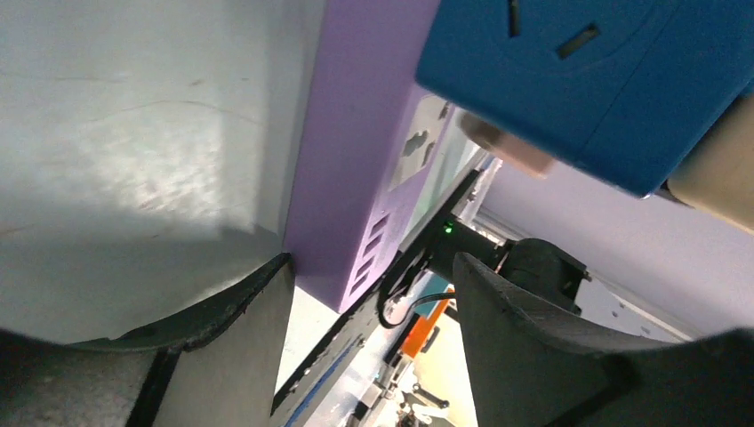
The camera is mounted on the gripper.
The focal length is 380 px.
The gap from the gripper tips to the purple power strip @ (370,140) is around fifty-five millimetres.
